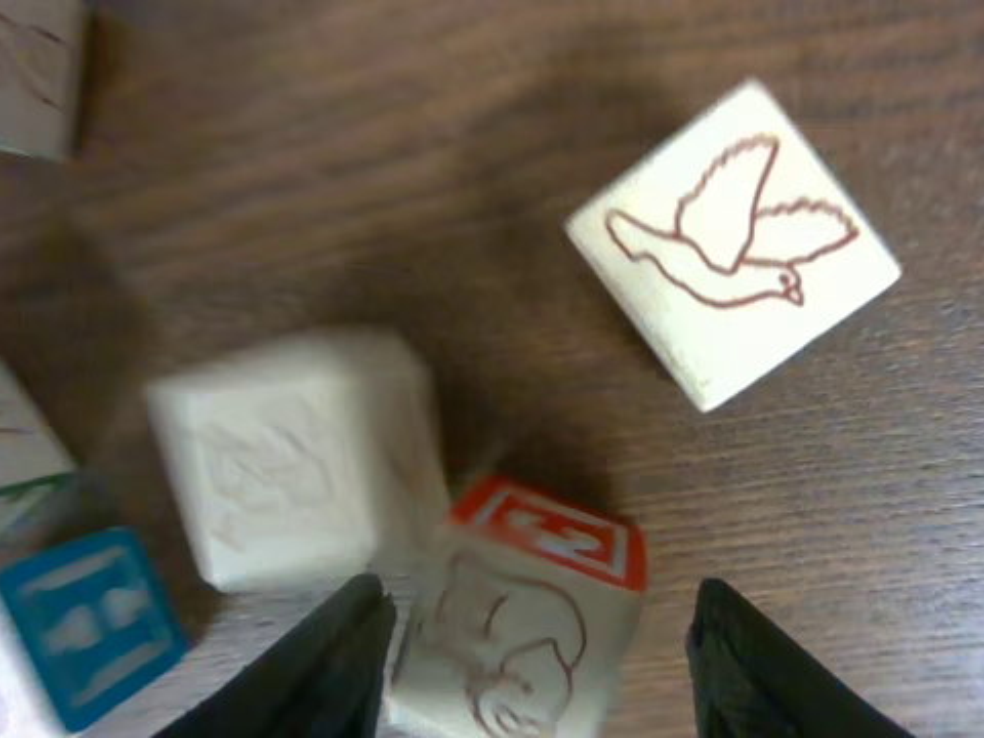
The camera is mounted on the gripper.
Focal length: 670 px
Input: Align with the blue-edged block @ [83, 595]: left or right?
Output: left
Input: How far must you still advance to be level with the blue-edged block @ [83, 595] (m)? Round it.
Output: 0.02
